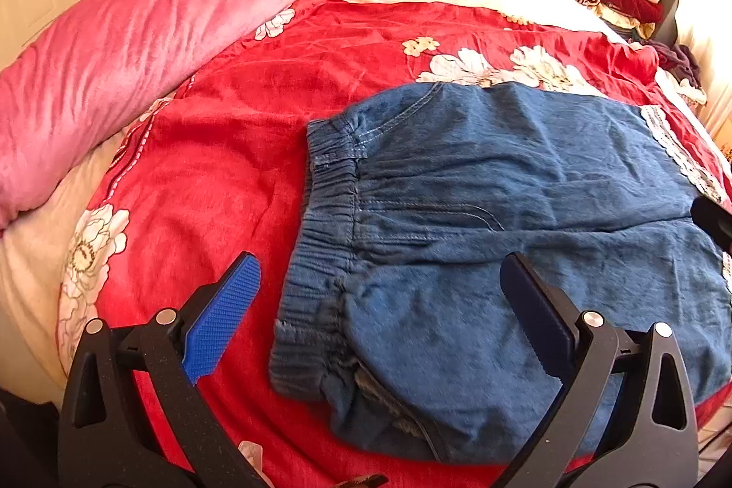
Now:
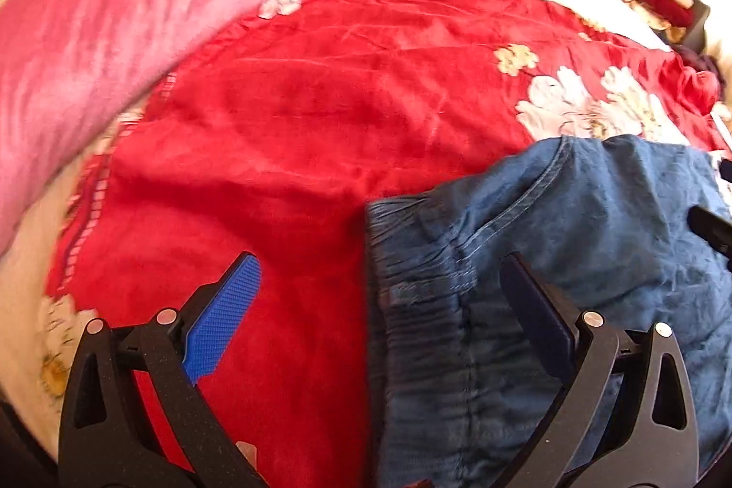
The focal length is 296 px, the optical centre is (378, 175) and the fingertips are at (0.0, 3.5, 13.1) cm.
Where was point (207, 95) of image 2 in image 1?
[219, 81]
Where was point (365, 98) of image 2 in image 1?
[313, 75]
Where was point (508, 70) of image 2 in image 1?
[412, 52]
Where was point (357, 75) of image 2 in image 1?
[309, 63]
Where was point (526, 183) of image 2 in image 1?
[405, 106]
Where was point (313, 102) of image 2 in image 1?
[283, 80]
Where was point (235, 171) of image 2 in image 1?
[237, 114]
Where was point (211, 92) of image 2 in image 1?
[222, 79]
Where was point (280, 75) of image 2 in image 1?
[264, 67]
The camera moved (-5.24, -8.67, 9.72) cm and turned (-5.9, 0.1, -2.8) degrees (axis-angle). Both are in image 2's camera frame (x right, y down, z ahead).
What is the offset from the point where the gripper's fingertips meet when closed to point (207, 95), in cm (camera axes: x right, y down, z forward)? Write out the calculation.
Match in image 1: (219, 81)
Lens distortion: too large to triangulate
Estimated depth ≈ 17.7 cm
Right of the camera ≈ -12.0 cm
Down from the camera ≈ -5.6 cm
Offset = (right, down, depth) - fingertips = (-12.0, -5.6, 17.7) - (0.0, 3.5, 13.1) = (-12.0, -9.1, 4.6) cm
Between the fingers? no
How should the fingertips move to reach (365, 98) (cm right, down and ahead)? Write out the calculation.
Match in image 1: (313, 75)
Lens distortion: too large to triangulate
Estimated depth ≈ 17.4 cm
Right of the camera = (x - centre x) · depth / focal length = (365 - 378) · 17.4 / 296 = -0.8 cm
Down from the camera = (y - centre y) · depth / focal length = (98 - 175) · 17.4 / 296 = -4.5 cm
Offset = (right, down, depth) - fingertips = (-0.8, -4.5, 17.4) - (0.0, 3.5, 13.1) = (-0.8, -8.0, 4.3) cm
Between the fingers? no
